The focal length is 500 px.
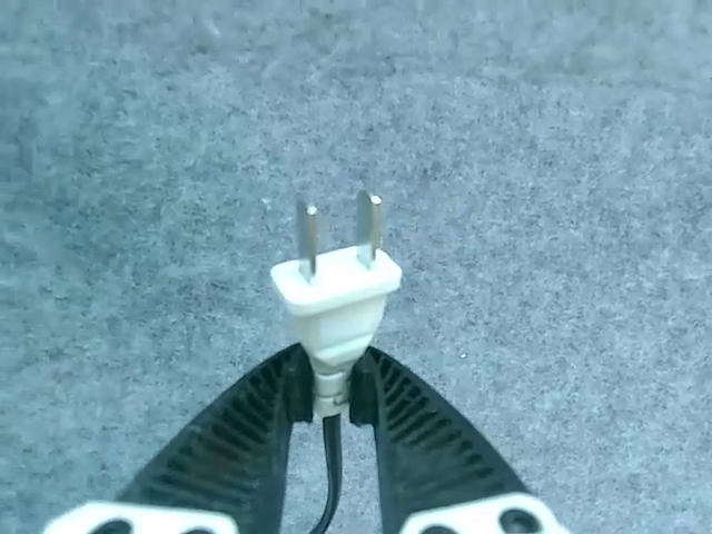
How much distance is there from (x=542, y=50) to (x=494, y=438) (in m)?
0.17

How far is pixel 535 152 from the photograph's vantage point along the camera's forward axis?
21.5 cm

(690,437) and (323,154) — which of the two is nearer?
(323,154)

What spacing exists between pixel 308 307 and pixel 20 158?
5.94 inches

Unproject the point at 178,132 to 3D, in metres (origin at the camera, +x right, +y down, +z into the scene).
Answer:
(-0.072, -0.051, 0.192)

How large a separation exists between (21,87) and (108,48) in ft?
0.11

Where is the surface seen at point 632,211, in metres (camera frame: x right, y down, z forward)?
(0.117, -0.025, 0.223)

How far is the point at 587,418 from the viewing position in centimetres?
22.4

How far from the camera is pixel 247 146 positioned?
0.20 meters

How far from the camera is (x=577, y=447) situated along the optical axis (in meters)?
0.22

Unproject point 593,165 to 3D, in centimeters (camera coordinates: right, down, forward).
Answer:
(9.8, -4.4, 21.9)

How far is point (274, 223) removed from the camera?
0.20m

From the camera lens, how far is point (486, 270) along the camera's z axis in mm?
214

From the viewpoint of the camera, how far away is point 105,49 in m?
0.19

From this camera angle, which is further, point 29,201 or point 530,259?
point 530,259

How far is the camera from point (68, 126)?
7.34 inches

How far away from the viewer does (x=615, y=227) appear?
22.2 cm

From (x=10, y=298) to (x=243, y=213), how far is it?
9.0cm

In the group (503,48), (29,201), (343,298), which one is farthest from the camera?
(503,48)

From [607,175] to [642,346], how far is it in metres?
0.08

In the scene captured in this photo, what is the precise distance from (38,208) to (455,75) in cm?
17.0

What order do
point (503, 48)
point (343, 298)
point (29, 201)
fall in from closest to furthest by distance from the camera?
point (343, 298) → point (29, 201) → point (503, 48)

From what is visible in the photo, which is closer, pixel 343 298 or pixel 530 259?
pixel 343 298
